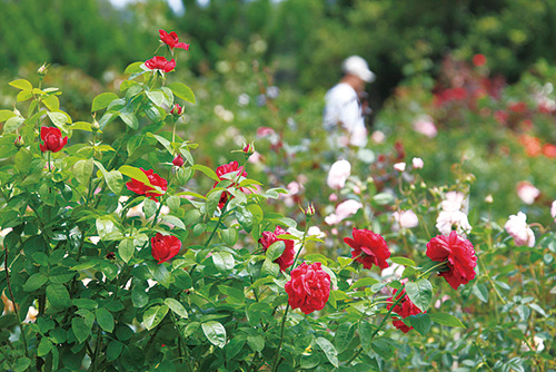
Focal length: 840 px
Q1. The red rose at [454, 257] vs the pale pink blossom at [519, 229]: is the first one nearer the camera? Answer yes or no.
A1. Yes.

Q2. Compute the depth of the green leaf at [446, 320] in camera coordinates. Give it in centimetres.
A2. About 130.8 cm.

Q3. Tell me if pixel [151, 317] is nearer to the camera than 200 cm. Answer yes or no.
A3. Yes.

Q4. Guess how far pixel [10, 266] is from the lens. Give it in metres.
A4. About 1.373 m.

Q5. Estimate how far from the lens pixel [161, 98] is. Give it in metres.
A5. About 1.324 m.

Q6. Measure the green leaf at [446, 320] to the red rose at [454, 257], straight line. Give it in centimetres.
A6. About 11.3 cm.

